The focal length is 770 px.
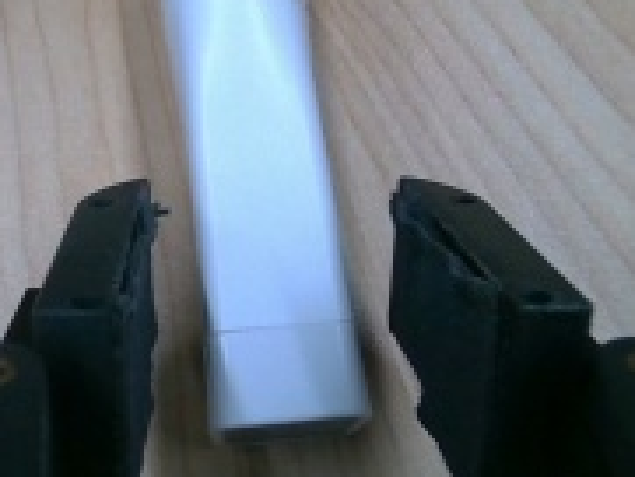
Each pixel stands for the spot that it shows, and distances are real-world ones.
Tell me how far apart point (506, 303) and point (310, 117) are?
0.155 feet

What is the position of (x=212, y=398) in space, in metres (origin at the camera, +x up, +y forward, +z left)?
(-0.020, 0.094, 0.013)

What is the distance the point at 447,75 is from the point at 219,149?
52 millimetres

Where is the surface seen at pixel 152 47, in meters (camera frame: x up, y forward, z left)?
(0.035, 0.135, 0.030)

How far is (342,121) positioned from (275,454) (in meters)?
0.056

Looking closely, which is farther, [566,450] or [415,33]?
[415,33]

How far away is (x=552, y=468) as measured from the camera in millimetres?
76

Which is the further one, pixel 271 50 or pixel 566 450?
pixel 271 50

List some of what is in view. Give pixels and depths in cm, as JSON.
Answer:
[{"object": "white tube", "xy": [261, 135], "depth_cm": 10.6}]

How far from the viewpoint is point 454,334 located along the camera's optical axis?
8.0 cm

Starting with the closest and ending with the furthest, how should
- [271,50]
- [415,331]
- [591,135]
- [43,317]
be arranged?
[43,317], [415,331], [271,50], [591,135]

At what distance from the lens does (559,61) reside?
0.142m

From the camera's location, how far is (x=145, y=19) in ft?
0.452

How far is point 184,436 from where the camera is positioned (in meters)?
0.109

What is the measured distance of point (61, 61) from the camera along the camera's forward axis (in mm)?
132

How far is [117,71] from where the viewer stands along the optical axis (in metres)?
0.133

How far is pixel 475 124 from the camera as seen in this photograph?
0.135 metres
